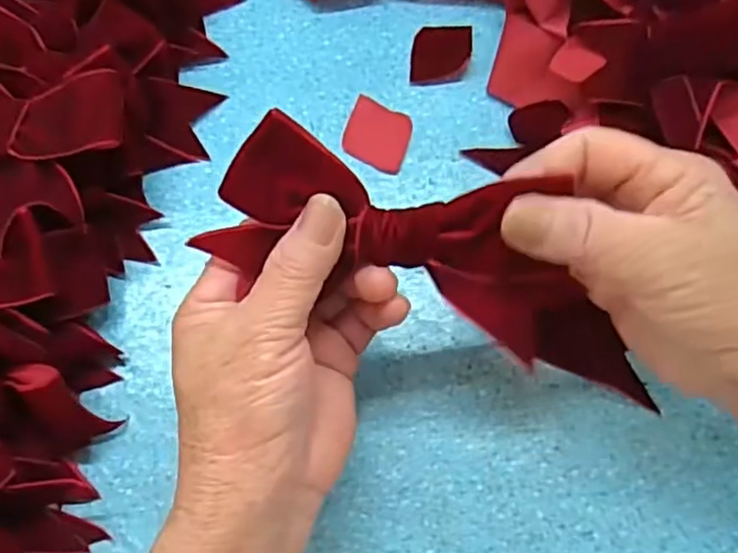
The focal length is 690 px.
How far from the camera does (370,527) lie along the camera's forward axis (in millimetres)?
290

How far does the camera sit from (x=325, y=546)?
287mm

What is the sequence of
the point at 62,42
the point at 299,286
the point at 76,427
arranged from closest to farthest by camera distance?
the point at 299,286 → the point at 76,427 → the point at 62,42

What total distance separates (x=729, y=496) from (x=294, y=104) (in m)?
0.281

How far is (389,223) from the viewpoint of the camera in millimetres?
245

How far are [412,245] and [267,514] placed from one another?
105 mm

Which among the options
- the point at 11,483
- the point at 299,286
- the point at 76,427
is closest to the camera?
the point at 299,286

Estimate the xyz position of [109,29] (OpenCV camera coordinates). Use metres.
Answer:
(-0.131, -0.125, 0.347)

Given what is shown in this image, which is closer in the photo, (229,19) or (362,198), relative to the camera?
(362,198)

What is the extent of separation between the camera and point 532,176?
25.2 centimetres

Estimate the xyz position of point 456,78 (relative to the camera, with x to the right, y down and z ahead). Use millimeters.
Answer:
(47, -108, 372)

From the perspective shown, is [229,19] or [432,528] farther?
[229,19]

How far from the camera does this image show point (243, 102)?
0.371 meters

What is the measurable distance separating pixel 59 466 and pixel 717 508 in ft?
0.924

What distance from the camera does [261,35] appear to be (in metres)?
0.387

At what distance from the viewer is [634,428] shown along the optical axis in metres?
0.301

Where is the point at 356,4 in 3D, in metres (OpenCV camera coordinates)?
(-0.007, -0.156, 0.394)

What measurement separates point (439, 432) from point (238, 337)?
4.53 inches

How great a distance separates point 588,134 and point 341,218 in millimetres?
96

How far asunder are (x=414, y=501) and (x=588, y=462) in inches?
3.03

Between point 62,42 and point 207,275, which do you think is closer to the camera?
point 207,275

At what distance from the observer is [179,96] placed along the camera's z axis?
0.365m

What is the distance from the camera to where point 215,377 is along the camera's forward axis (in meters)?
0.227
